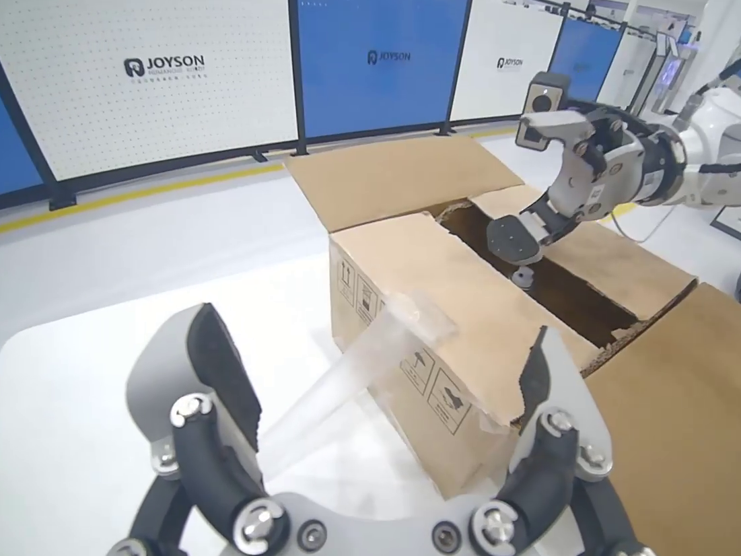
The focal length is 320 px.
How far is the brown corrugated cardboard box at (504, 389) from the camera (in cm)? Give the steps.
Actual size: about 32.2 cm
Endpoints: (443, 492), (603, 227)
Size in the image = sqrt((603 - 443)^2 + (492 - 227)^2) = 310 px
Distance from the camera = focal length * actual size / size in the image = 320 * 32.2 / 310 = 33.2 cm
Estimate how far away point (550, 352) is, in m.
0.106
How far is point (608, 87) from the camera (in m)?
3.895
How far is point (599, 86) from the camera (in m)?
3.794
